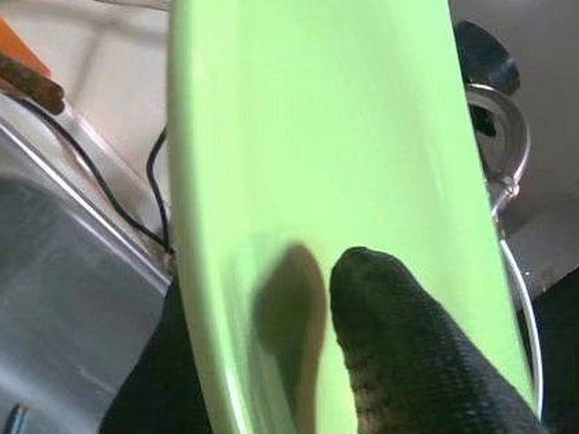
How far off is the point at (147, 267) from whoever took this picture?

0.502 meters

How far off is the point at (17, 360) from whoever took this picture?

0.463 meters

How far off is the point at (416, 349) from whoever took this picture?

0.070 meters

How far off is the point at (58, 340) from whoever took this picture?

0.478 meters

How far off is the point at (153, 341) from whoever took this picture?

0.070 meters

